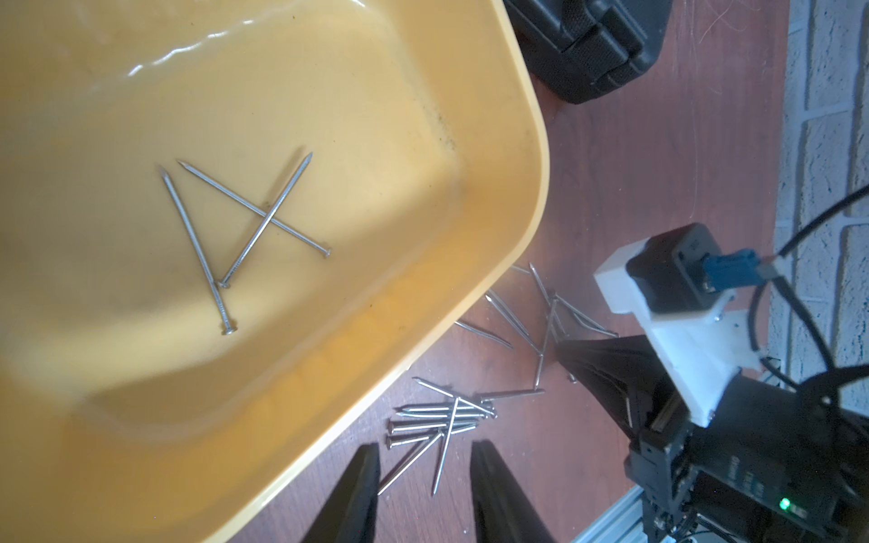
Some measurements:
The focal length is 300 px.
- If the gripper moves 6 centimeters in the direction it points, is it still short of the shallow yellow plastic storage box seen at column 161, row 421, or not?
- no
- How far apart sideways are the gripper tips and the shallow yellow plastic storage box seen at column 161, row 421, and in what direction in cm?
- 12.5 centimeters to the left
- From where this photo was taken, how far away is the nail seen at column 267, row 219 in cm?
- 15.4 centimeters
- From the wrist cam's point of view, where is the nail seen at column 267, row 219 relative to the gripper's aim, horizontally and vertically in cm?
- 8.1 centimeters to the left, 4.4 centimeters up
- How far must I push the gripper forward so the fingertips line up with the black case seen at column 589, row 44 in cm?
- 15.5 centimeters
- Where does the black case seen at column 589, row 44 lie vertically with respect to the gripper's line of approach, according to the wrist camera in cm?
- 12.3 centimeters up
